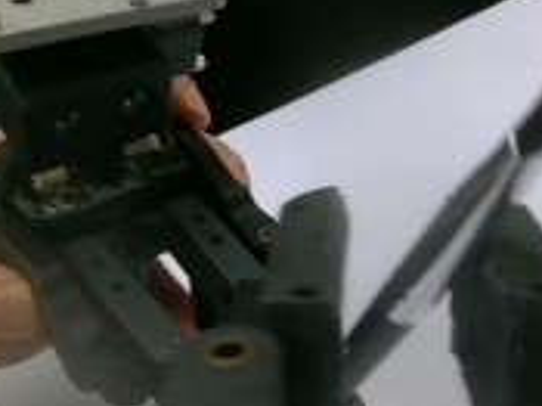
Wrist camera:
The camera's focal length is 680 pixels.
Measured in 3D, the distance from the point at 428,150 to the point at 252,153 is 139 mm.
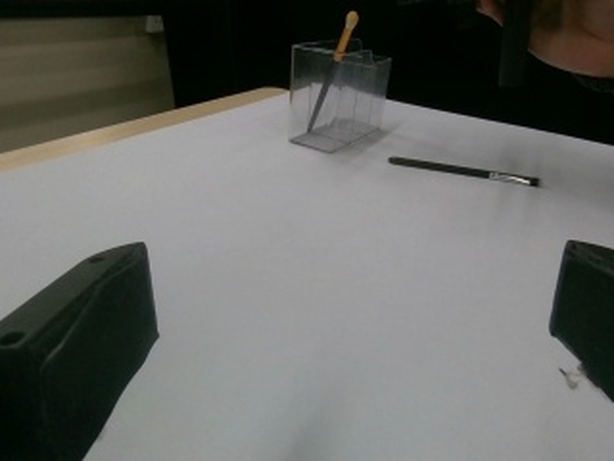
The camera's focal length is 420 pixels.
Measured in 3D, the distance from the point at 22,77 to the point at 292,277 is 1491 mm.
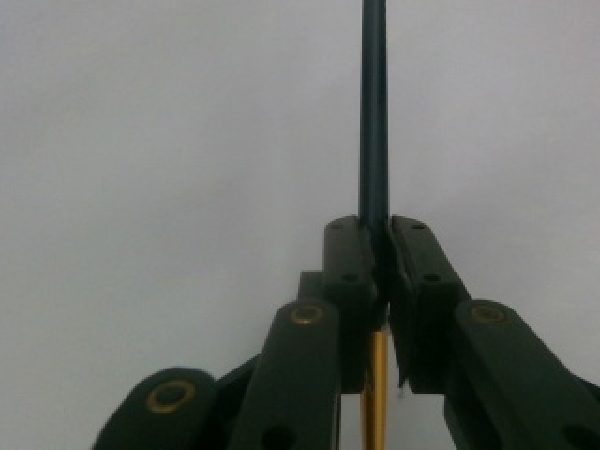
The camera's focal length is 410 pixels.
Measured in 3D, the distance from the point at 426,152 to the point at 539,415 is 130 mm.
